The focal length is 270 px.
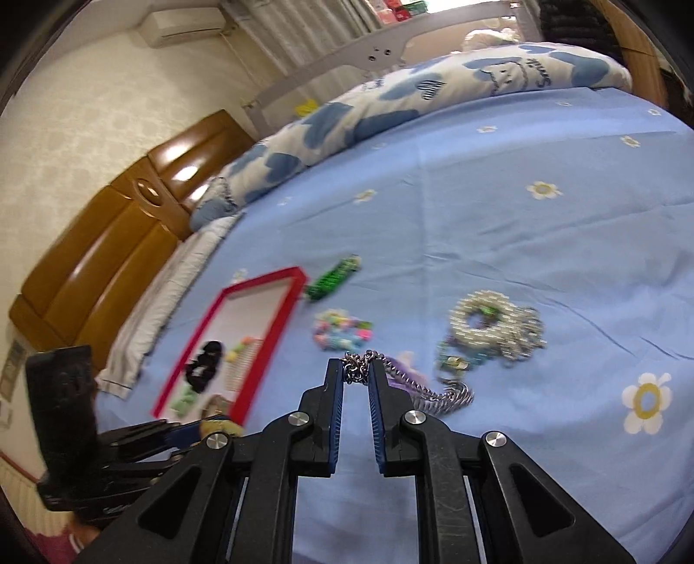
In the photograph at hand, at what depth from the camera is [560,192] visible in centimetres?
25.5

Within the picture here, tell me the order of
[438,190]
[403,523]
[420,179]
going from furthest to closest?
[420,179] → [438,190] → [403,523]

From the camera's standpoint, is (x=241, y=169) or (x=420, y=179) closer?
(x=420, y=179)

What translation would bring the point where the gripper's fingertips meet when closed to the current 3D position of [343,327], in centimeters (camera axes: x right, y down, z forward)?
(-1.1, -0.5, 16.3)

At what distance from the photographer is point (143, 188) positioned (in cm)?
90.6

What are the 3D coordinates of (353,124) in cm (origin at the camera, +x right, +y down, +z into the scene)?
(0.4, -57.6, 75.3)

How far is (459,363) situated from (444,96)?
0.815 m

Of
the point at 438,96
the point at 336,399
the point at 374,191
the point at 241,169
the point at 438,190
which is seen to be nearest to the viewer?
the point at 336,399

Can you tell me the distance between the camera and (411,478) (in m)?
0.152

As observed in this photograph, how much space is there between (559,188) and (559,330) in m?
0.231

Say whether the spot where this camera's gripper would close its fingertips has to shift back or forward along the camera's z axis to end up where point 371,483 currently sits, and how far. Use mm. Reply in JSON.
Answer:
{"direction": "forward", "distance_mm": 32}

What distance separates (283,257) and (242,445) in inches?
18.16

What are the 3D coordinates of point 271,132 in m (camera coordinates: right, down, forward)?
(-0.565, -1.157, 1.551)

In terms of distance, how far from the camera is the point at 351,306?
31.4cm

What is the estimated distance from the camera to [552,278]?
19.9 centimetres

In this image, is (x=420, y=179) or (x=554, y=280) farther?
(x=420, y=179)

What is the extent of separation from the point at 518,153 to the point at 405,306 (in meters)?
0.363

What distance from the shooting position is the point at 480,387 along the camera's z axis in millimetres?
177

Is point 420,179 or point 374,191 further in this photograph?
point 374,191

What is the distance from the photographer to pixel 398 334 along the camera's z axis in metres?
0.252

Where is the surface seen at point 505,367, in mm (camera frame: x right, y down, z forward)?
(117, 53, 177)

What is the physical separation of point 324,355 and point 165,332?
0.577 m

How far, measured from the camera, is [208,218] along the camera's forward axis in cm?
97.2

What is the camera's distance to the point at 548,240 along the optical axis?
0.226 m

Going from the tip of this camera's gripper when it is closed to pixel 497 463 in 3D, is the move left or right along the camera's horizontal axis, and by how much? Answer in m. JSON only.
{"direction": "right", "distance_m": 0.037}

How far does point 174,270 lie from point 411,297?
797 millimetres

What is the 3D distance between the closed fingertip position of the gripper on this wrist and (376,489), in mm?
105
